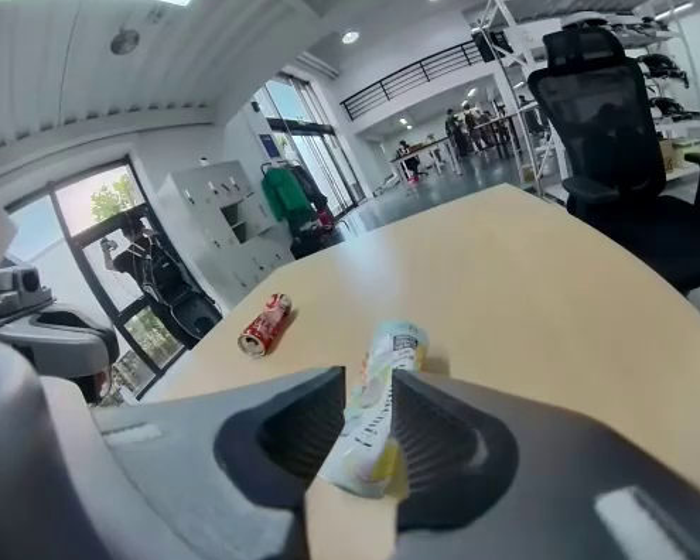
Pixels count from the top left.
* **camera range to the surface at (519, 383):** 5 in
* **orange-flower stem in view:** No
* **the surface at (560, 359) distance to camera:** 5 in
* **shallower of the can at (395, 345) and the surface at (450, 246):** The can at (395, 345)
